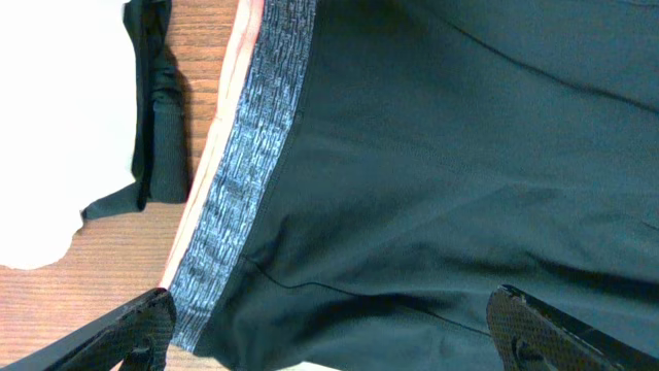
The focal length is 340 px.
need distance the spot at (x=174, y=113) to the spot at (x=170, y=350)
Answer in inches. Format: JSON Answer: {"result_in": 7.2}
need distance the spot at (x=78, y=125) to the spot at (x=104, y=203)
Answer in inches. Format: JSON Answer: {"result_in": 2.0}
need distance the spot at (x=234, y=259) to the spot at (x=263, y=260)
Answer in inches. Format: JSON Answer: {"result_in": 0.9}
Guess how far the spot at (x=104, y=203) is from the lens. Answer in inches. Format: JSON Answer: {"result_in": 8.1}
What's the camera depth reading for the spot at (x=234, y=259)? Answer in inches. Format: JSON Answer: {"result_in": 9.8}
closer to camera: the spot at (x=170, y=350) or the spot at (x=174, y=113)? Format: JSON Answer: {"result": "spot at (x=174, y=113)"}
